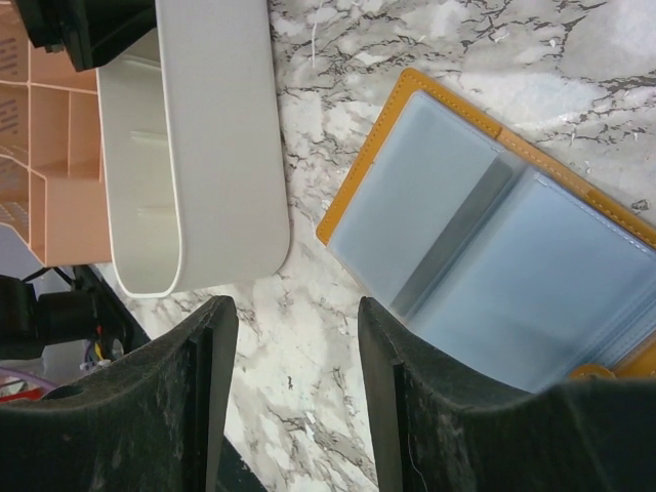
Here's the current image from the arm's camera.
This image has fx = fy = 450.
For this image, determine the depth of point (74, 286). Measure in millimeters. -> 576mm.
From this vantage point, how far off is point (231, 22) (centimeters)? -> 26.7cm.
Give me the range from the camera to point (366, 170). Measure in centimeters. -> 22.9cm.
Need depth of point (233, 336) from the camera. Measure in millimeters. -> 142mm.
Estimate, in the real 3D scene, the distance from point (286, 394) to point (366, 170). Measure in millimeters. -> 162mm.
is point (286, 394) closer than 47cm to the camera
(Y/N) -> Y.
